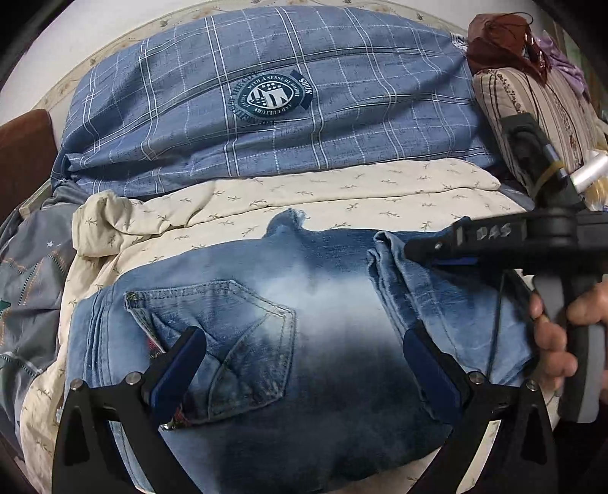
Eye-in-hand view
Query: please estimate depth for the jeans @ x=304, y=342
Result: Around 15.4 centimeters.
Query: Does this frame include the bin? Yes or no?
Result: No.
Query: Estimate the camera's range to the cream leaf-print sheet @ x=380, y=190.
Result: The camera is 33.6 centimeters from the cream leaf-print sheet @ x=380, y=190.
Query: Point to a blue plaid pillow, then give the depth in centimeters.
Result: x=266, y=95, 34.7 centimeters
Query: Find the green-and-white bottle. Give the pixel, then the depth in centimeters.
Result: The camera can't see the green-and-white bottle from here.
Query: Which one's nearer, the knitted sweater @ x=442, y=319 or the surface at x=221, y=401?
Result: I can't spot any knitted sweater.
